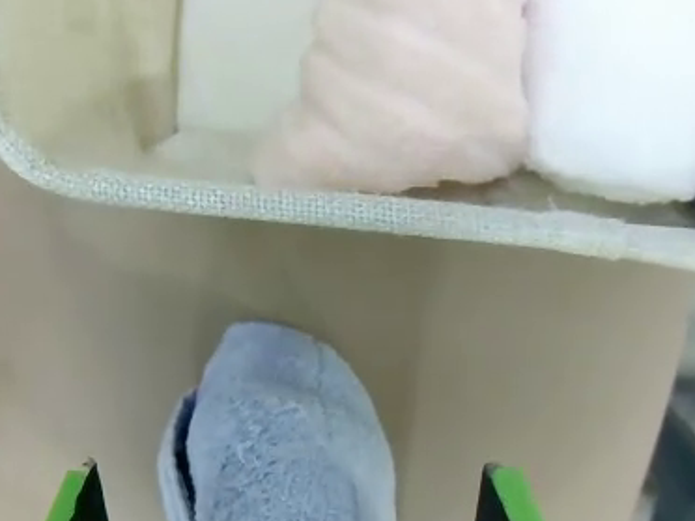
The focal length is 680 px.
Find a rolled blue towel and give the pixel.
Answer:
[281,480]

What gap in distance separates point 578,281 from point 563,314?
16 millimetres

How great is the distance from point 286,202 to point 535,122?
4.06 inches

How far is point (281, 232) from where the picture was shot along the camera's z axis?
0.928 feet

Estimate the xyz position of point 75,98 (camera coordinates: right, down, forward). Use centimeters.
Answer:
(-7.7, -4.8, 18.1)

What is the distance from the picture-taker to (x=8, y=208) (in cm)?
27.7

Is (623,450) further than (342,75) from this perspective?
Yes

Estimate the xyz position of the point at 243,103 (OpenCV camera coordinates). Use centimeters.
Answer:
(-4.1, -6.3, 26.5)

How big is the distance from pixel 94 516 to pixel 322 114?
13.1 centimetres

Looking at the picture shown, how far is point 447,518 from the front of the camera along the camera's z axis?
0.312 m

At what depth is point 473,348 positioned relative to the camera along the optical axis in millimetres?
294

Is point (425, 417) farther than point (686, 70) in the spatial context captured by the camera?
Yes

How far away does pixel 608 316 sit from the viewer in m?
0.292

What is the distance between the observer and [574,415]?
0.990 feet

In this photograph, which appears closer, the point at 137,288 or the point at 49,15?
the point at 49,15

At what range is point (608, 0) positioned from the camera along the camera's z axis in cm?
18.7

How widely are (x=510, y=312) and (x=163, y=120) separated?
0.547 feet

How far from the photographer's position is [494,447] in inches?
11.98
